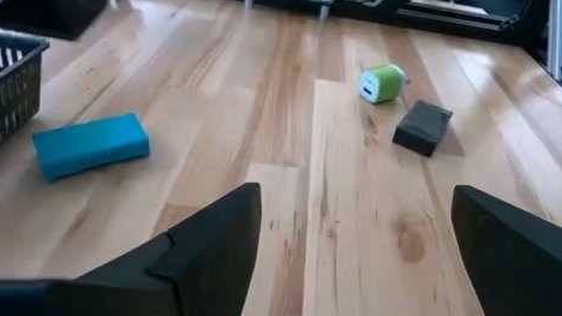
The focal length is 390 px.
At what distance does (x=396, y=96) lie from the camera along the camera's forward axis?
37.5cm

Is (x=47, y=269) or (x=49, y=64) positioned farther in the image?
(x=49, y=64)

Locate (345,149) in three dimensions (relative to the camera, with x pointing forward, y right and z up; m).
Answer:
(0.311, 0.052, 0.007)

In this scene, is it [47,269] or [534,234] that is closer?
[534,234]

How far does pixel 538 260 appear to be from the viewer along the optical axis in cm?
6.7

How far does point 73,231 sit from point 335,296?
14.8 cm

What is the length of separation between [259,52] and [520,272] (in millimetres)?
394

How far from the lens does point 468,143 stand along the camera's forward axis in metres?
0.33

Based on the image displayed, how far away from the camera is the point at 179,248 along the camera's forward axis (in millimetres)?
74

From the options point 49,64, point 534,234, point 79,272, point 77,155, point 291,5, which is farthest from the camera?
point 291,5

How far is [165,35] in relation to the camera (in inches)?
17.44

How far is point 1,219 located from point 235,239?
20.6cm

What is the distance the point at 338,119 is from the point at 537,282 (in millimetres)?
282

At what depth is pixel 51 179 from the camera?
0.25m

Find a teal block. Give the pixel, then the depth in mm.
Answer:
(89, 147), 261 mm

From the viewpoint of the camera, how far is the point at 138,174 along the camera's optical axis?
0.27 meters

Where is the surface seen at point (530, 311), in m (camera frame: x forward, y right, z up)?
(0.070, 0.048, -0.030)

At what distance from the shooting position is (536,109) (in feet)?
1.30
